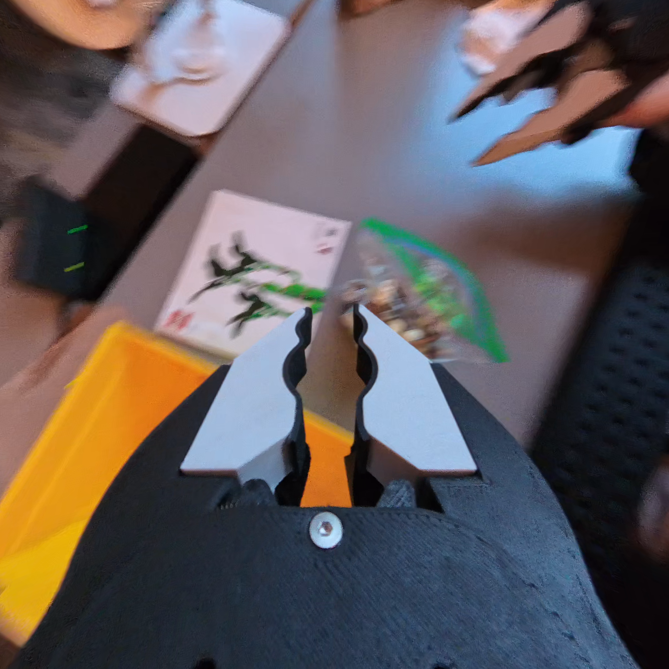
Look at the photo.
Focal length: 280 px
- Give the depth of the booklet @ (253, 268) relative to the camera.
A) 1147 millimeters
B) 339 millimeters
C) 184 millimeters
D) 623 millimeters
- B
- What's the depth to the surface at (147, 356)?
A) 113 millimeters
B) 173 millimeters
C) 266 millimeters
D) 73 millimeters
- C
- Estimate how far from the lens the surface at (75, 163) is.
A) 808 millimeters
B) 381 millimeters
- B
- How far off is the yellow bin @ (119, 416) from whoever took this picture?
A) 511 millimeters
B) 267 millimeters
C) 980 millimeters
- B
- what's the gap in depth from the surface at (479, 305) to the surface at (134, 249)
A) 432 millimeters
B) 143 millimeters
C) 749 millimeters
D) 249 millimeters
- B
